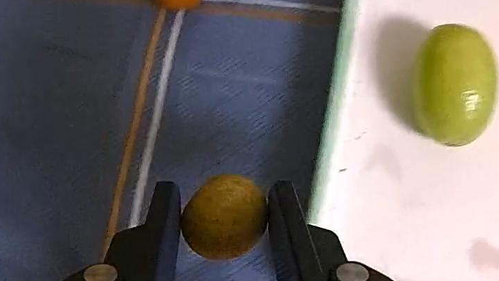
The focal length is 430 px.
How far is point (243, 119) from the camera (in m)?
0.193
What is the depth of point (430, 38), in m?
0.161
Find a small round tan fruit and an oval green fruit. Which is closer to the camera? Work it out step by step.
Small round tan fruit: at (227, 210), depth: about 11.3 cm
Oval green fruit: at (456, 66), depth: about 14.8 cm
Depths: 11.3 < 14.8
Closer: small round tan fruit
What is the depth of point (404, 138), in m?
0.176
